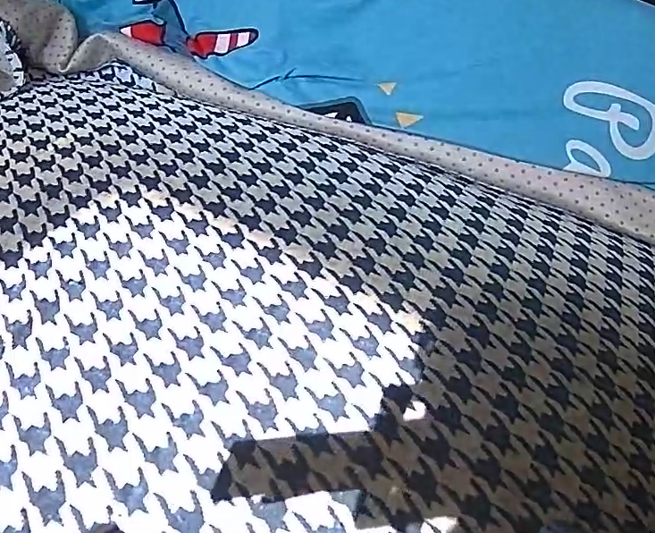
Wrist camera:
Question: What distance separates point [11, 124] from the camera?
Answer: About 46 cm

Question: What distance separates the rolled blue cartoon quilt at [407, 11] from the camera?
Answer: About 51 cm

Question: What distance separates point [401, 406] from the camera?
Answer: About 29 cm

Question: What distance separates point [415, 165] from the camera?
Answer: About 51 cm

